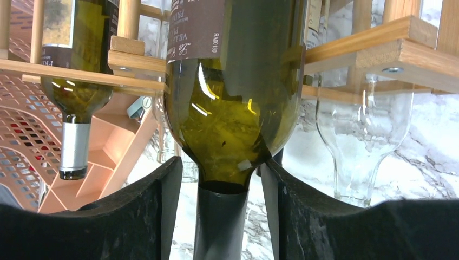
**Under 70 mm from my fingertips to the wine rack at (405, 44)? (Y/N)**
N

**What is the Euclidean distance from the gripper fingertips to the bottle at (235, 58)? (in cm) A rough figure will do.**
approx 7 cm

